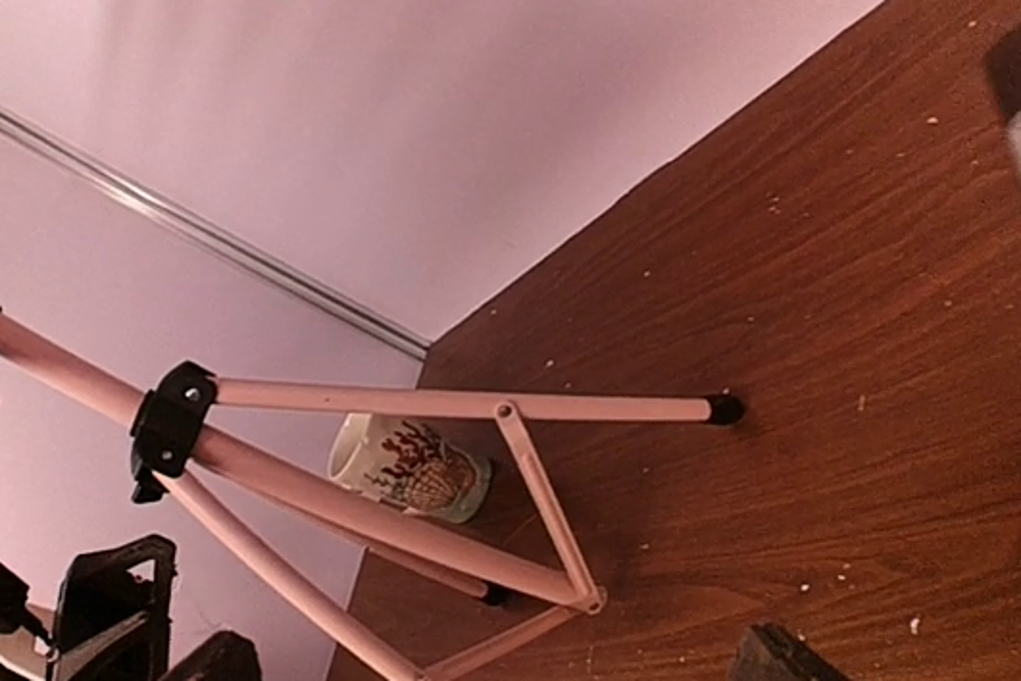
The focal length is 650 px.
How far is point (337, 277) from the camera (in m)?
0.963
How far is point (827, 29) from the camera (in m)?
0.459
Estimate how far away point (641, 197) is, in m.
0.638
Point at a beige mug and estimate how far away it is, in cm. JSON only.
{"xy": [410, 468], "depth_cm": 58.2}
